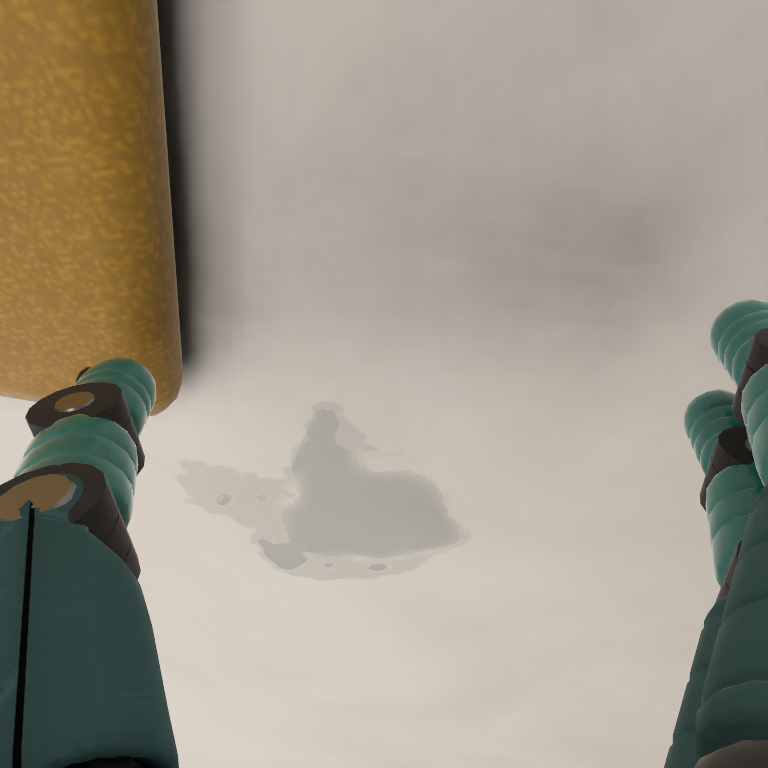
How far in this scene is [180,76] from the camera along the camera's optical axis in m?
0.134

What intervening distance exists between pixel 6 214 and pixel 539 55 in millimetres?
138

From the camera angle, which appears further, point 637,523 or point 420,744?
point 420,744

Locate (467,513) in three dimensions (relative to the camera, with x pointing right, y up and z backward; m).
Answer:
(0.041, -0.064, -0.256)

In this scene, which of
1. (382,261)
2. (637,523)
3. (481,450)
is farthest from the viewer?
(637,523)

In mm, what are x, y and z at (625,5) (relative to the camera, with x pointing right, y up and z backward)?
(56, 88, -121)

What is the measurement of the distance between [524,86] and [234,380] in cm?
14.0

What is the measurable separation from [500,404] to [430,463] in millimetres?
45

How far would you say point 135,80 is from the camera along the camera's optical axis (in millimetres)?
115

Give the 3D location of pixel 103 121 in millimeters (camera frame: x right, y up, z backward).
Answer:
(-63, 59, -116)

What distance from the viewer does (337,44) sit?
128mm

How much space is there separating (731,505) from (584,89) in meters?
0.105

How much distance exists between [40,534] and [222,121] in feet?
0.379

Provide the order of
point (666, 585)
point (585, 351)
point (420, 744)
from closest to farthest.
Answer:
point (585, 351), point (666, 585), point (420, 744)

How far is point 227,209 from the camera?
15.8cm

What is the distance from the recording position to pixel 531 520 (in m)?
0.257

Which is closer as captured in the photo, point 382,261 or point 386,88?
point 386,88

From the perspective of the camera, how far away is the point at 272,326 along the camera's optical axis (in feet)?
0.609

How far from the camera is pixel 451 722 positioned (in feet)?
1.530

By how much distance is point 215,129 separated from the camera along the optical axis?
143mm

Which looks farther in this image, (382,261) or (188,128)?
(382,261)

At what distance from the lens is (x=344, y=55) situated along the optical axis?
0.130 meters

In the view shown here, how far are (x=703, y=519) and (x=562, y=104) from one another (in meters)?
0.210
